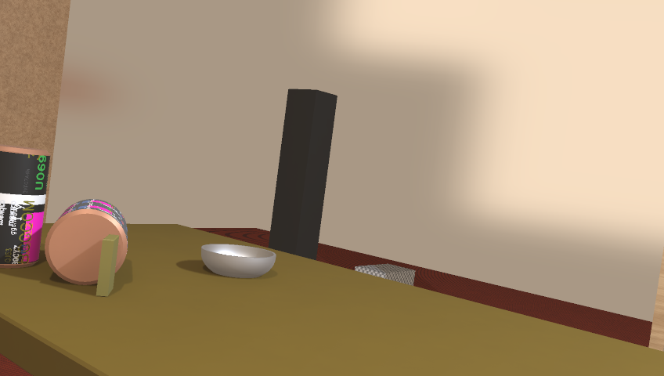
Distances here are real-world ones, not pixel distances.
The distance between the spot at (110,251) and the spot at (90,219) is 49 millimetres.
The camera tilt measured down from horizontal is 2 deg.
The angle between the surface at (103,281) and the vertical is 0 deg.
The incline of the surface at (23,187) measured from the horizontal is 90 deg.
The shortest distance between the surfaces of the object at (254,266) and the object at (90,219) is 87 millimetres.
